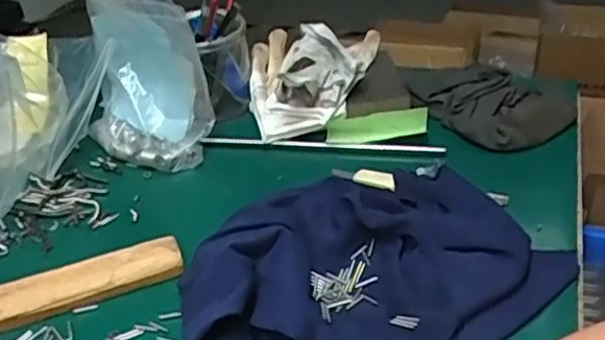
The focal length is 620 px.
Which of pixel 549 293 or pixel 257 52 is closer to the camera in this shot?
pixel 549 293

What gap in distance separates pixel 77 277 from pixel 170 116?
21.2cm

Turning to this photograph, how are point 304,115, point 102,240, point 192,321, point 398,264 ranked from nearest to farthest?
point 192,321 → point 398,264 → point 102,240 → point 304,115

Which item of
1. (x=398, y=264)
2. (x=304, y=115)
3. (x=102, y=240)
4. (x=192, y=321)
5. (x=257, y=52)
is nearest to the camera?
(x=192, y=321)

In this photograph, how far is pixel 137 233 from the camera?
0.528m

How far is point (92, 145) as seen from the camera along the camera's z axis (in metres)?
0.618

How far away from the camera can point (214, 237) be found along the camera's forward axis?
17.44 inches

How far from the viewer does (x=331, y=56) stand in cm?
62.3

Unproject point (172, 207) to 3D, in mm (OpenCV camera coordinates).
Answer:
(-115, 33, 552)

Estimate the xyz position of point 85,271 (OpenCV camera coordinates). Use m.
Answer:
(-0.163, 0.076, 0.467)

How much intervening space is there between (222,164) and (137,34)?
0.145 metres

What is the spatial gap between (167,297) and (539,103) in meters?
0.396

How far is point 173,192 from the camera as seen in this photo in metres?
0.562

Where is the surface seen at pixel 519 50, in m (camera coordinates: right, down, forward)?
(0.754, -0.414, 2.160)

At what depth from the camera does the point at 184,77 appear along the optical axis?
0.585 metres

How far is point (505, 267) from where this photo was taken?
1.406 ft

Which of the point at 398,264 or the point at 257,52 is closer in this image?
the point at 398,264

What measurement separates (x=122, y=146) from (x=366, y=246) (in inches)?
10.56

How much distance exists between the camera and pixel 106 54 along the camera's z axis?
0.608 meters

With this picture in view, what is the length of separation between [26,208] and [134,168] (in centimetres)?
9.9

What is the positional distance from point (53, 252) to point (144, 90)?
180 mm

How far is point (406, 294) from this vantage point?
419 mm

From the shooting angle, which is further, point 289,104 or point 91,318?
point 289,104
